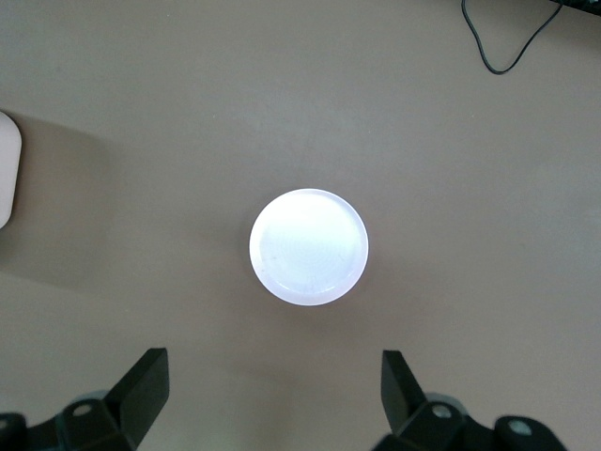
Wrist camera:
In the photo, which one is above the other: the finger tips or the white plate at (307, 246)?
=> The white plate at (307, 246)
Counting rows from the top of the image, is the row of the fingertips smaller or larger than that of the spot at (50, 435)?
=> Smaller
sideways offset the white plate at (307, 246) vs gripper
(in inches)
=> Right: 0.9 inches
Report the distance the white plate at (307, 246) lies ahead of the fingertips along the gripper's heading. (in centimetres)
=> About 41.3 centimetres
